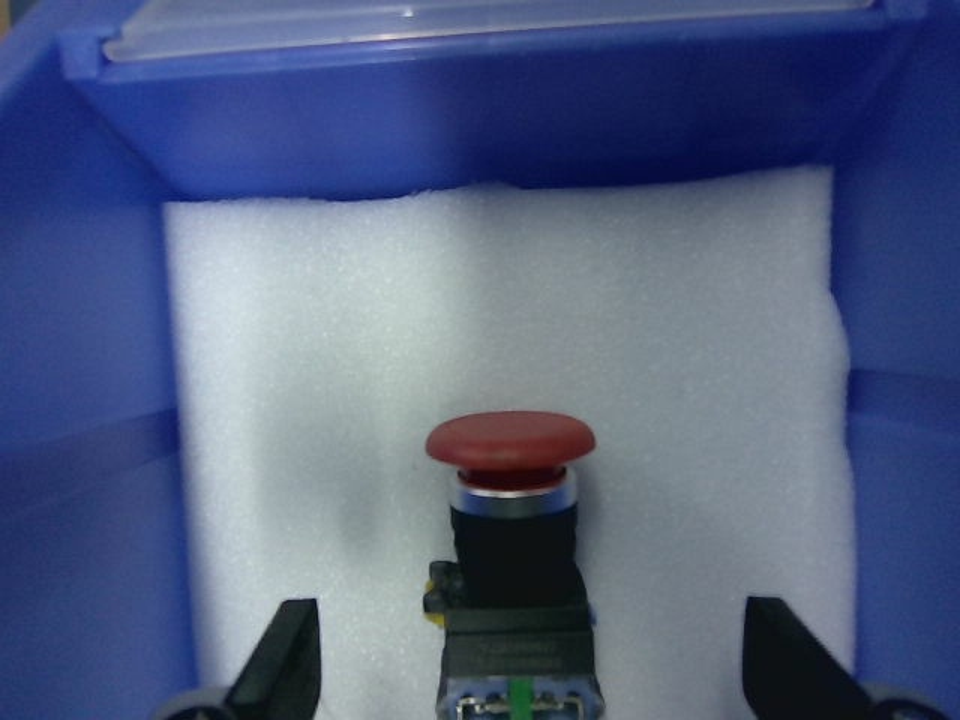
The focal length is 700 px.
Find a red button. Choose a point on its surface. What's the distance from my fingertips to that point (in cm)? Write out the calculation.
Where the fingertips would meet: at (537, 612), depth ~ 16.0 cm
Red button: at (515, 449), depth ~ 14.6 cm
Forward = object depth - fingertip depth = 14.6 - 16.0 = -1.4 cm
Right of the fingertips ~ -0.6 cm
Down from the fingertips ~ -3.9 cm
Distance = sqrt(forward**2 + right**2 + down**2) = sqrt((-1.4)**2 + (-0.6)**2 + (-3.9)**2) = 4.2 cm
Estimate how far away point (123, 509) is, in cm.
15.7
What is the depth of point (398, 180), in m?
0.18
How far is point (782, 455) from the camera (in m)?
0.18
